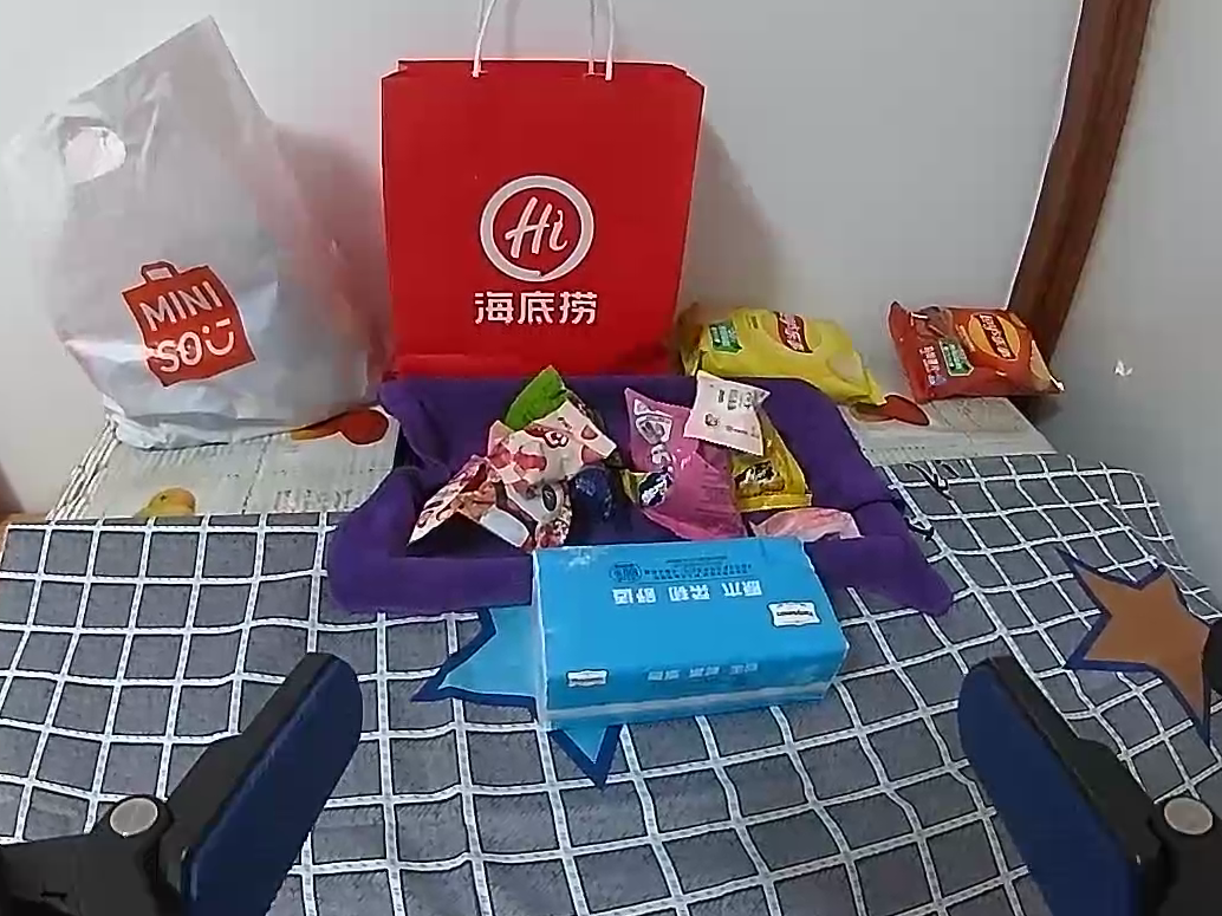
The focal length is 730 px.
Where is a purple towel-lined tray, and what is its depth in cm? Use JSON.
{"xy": [459, 570], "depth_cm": 39.9}
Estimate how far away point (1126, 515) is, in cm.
58.5
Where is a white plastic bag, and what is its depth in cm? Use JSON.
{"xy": [189, 275], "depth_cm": 42.2}
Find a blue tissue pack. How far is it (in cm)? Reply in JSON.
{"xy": [669, 628], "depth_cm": 35.4}
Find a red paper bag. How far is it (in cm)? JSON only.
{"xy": [538, 186], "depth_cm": 49.8}
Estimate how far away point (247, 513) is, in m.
0.457
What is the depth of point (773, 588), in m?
0.382
